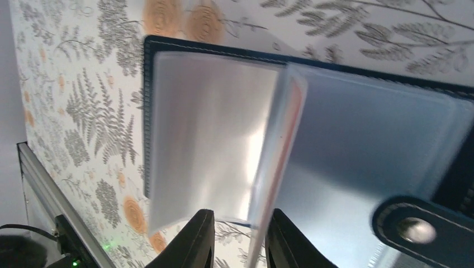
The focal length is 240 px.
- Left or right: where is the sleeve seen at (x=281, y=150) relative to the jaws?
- Right, judging by the image.
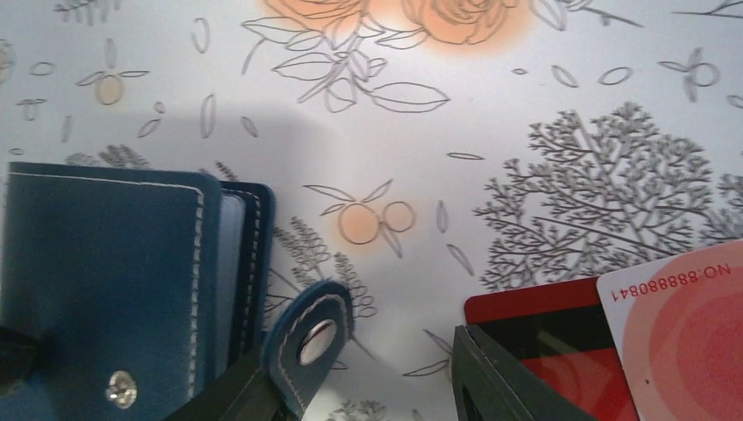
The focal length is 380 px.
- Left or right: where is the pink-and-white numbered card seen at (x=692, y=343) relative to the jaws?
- Right, judging by the image.
